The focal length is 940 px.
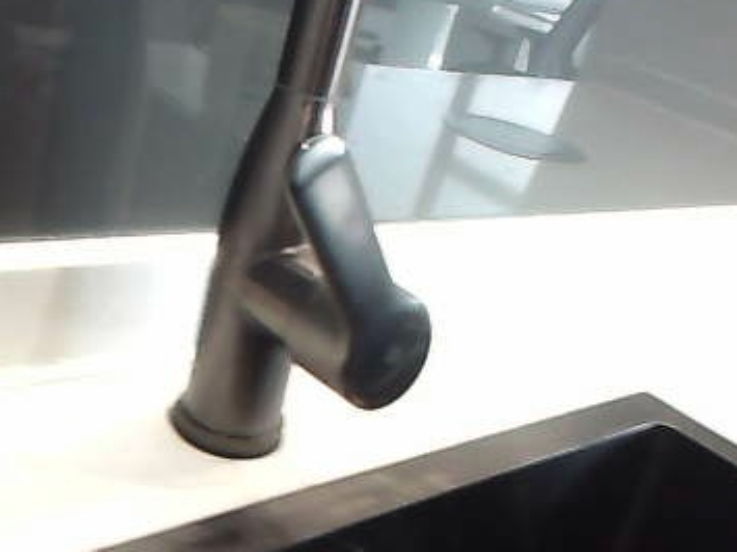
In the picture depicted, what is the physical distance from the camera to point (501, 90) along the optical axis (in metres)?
0.555

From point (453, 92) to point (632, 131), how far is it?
19.6 cm

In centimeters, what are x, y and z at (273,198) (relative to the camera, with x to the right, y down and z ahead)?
(-3.4, -2.8, 33.4)

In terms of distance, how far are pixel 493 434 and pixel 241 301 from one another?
15.1cm

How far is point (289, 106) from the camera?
32.9 cm

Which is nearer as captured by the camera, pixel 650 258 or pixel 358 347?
pixel 358 347

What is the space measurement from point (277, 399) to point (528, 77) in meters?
0.291

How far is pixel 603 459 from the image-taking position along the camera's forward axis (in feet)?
1.528

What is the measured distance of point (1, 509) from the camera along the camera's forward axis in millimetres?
305

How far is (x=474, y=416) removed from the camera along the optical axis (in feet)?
1.511

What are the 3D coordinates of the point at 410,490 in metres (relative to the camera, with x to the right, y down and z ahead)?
(0.016, 0.085, 0.372)

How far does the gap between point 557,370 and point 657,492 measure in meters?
0.084

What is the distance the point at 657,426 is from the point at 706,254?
32.3cm

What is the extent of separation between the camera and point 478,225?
0.582m

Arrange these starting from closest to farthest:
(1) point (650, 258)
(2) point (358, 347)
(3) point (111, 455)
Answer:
(2) point (358, 347) → (3) point (111, 455) → (1) point (650, 258)

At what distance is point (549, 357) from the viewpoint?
555 millimetres

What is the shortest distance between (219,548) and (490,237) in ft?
1.044

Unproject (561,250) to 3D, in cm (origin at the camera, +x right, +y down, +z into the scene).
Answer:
(12.7, -1.7, 63.0)

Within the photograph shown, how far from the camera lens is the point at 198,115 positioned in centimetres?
40.6

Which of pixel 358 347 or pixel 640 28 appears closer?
pixel 358 347

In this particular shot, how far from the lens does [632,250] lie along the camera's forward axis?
0.692 metres

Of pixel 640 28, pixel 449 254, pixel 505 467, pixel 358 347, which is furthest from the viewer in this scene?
pixel 640 28

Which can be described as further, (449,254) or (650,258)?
(650,258)
